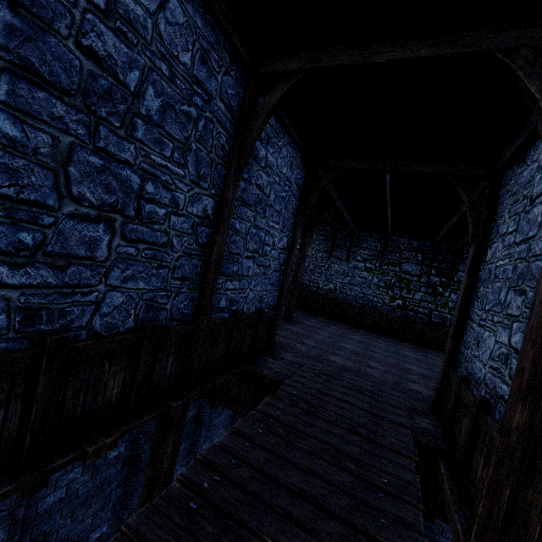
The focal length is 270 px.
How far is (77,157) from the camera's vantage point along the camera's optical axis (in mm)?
2242

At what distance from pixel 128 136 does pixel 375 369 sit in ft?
24.4

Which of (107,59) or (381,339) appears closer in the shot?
(107,59)

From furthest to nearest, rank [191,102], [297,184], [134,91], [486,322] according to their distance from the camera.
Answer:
[297,184] → [486,322] → [191,102] → [134,91]

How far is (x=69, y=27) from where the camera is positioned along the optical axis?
2.01 meters

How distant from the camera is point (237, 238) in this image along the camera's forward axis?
465 cm

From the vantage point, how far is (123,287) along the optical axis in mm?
2885

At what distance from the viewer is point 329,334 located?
34.5 ft

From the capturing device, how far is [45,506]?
3.81 metres

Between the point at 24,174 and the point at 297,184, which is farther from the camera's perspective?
the point at 297,184

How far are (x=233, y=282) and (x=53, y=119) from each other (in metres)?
3.25

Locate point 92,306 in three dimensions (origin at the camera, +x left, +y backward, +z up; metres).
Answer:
(1.73, -2.63, -0.34)

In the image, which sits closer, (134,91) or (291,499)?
(291,499)

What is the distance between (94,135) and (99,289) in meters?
1.39

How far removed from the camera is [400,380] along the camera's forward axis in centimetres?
686

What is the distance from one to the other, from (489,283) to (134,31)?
5806 millimetres

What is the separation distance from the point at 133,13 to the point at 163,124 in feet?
2.86

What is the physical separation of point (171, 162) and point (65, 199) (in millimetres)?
1212

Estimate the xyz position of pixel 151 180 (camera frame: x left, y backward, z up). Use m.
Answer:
(1.29, -2.91, 0.97)

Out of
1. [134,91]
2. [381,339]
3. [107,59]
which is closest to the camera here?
[107,59]

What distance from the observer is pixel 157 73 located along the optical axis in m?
2.70

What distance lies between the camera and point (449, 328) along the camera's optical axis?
12.7 metres

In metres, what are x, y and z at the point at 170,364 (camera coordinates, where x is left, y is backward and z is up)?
(1.38, -3.73, -1.29)
